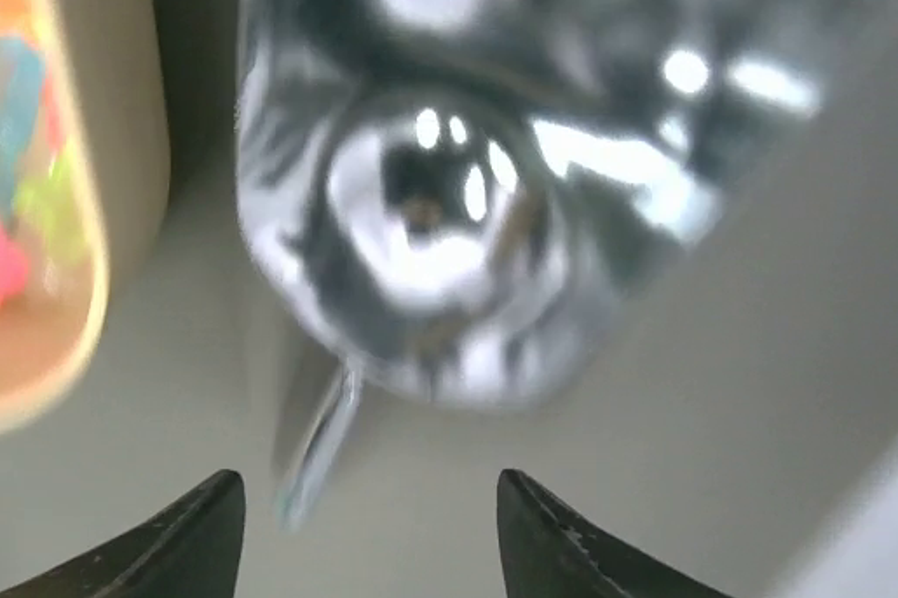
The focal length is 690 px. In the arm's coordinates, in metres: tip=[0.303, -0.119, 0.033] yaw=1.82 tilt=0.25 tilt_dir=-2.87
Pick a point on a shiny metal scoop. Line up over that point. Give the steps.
Shiny metal scoop: pixel (485, 149)
Going straight down, the gripper lands at: (371, 421)
Offset right in the picture ~ 0.021 m
Offset up in the picture ~ 0.066 m
Picture right, in the arm's axes = (cos(yaw), sin(yaw)) = (cos(1.82), sin(1.82)) = (-0.247, 0.969)
Picture up, in the arm's axes = (-sin(yaw), cos(yaw)) = (-0.969, -0.247)
Move = offset right * picture right + offset up * picture up = 0.021 * (-0.247, 0.969) + 0.066 * (-0.969, -0.247) = (-0.069, 0.004) m
Target = tip + move = (0.303, -0.119) + (-0.069, 0.004) = (0.234, -0.115) m
Distance to move = sqrt((-0.069)**2 + 0.004**2) = 0.069 m
Lined up before the move (within 0.02 m)? 0.069 >= 0.02, so no
